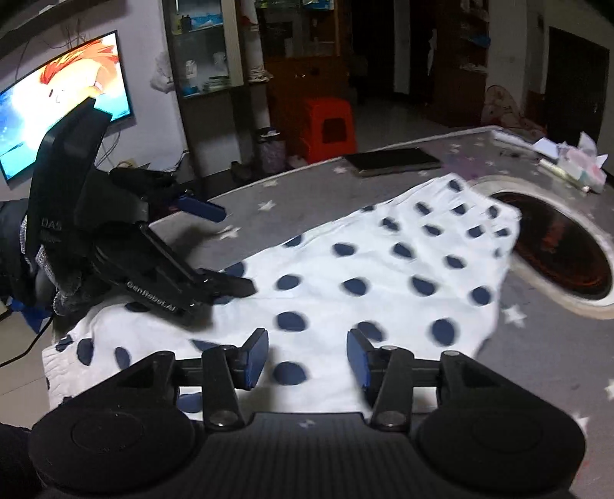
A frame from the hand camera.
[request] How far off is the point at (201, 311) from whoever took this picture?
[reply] 197 millimetres
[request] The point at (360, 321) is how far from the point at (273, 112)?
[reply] 2010 millimetres
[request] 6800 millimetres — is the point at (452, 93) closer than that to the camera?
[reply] yes
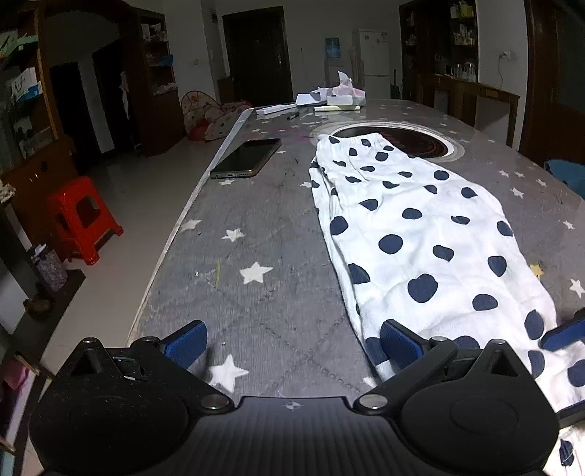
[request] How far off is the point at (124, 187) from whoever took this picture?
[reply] 2405 millimetres
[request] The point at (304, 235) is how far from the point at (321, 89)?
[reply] 758 millimetres
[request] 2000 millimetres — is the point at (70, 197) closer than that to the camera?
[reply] yes
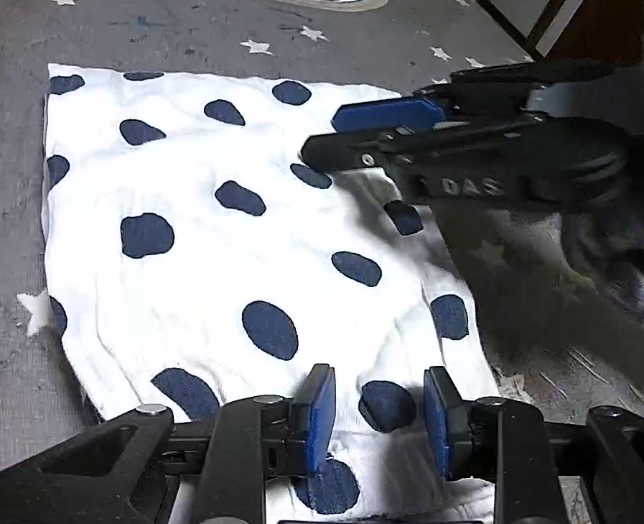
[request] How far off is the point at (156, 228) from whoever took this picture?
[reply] 177 millimetres
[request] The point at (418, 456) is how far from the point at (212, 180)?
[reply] 129 millimetres
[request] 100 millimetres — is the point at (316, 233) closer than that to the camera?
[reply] no
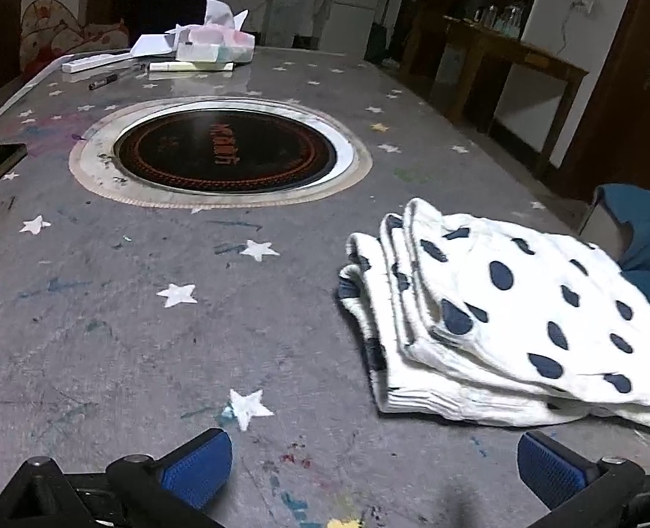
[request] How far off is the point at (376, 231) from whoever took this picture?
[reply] 352 millimetres
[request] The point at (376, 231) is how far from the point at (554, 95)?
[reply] 2640 millimetres
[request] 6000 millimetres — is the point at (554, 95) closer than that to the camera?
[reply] yes
